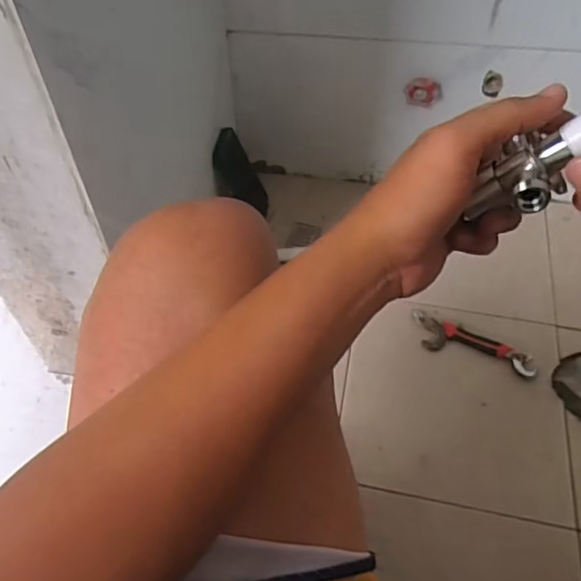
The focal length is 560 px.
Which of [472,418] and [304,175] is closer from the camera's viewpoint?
[472,418]

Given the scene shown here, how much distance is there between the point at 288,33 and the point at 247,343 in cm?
69.5

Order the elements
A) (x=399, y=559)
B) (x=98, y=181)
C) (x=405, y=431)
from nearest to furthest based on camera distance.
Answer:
(x=98, y=181)
(x=399, y=559)
(x=405, y=431)

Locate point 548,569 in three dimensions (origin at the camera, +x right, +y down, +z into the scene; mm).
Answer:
(296, 320, 663)

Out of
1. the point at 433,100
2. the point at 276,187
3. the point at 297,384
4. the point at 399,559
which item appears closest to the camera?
the point at 297,384

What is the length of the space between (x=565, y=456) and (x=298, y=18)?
0.707 meters

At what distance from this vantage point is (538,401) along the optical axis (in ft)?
2.596

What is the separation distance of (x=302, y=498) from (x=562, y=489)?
51.2 centimetres

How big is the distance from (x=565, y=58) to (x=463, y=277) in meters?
0.360

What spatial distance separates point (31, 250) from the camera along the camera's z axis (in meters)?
0.553

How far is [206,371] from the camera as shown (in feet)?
0.901

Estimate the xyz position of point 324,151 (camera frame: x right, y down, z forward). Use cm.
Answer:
(6.2, -25.3, 102.2)

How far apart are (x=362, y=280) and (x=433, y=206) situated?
0.168 ft

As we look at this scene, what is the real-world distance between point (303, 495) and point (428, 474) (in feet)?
1.416

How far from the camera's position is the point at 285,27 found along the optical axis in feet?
2.722

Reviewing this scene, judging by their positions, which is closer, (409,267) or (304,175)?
(409,267)

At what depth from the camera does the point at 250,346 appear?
27.7cm

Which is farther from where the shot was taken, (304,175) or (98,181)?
(304,175)

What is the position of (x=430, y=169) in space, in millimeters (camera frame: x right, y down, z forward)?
(68, -59, 276)

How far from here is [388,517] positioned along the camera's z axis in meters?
0.711

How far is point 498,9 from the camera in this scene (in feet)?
2.546

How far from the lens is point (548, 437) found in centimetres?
76.2

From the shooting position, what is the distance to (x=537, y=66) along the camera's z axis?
838 millimetres
